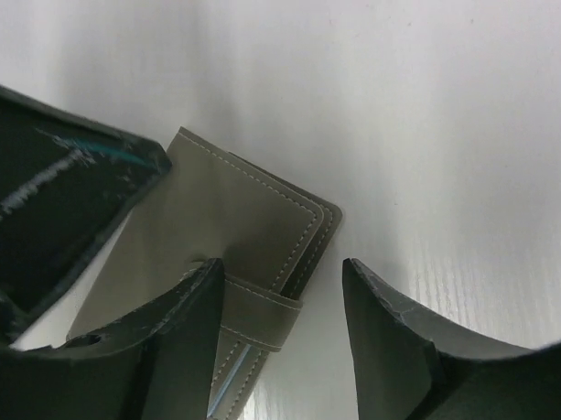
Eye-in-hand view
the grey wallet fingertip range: 3.5 cm
